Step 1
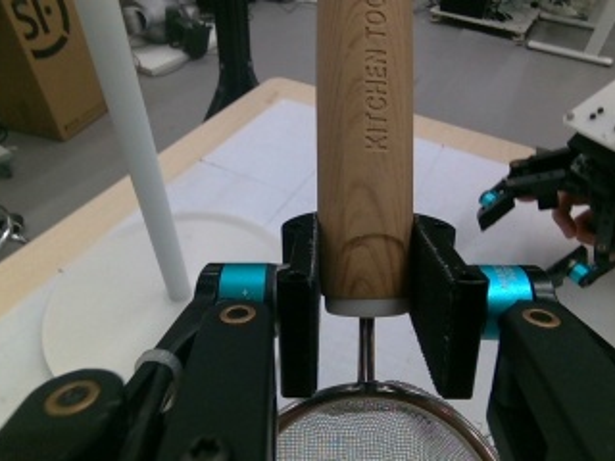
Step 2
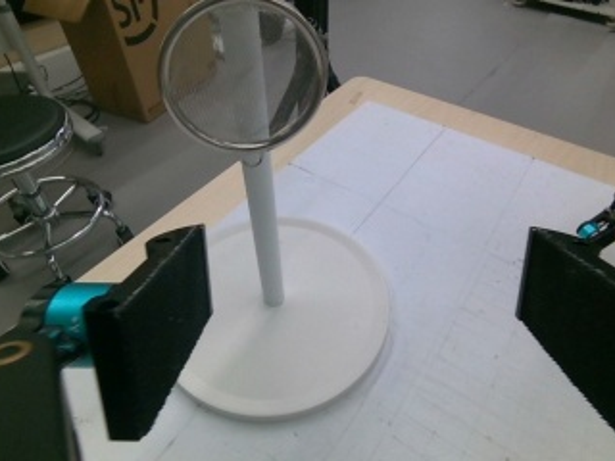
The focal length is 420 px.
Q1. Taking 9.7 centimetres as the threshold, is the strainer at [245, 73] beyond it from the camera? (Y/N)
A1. Y

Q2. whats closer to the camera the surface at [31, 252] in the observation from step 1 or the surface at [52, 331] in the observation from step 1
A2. The surface at [52, 331] in the observation from step 1

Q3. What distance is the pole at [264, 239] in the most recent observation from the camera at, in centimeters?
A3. ~31.6 centimetres

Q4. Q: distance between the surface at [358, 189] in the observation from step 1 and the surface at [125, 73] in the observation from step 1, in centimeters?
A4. ~18.0 centimetres

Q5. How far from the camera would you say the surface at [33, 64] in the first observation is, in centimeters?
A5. ~145.9 centimetres

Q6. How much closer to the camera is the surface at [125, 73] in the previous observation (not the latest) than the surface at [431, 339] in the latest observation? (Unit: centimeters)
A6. 14.5 centimetres

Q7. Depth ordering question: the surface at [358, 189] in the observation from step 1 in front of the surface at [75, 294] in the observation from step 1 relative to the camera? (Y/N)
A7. Y

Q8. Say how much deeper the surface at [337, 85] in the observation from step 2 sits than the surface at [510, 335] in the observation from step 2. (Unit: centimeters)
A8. ~103.0 centimetres

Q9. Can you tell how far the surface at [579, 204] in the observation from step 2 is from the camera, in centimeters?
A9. ~47.5 centimetres

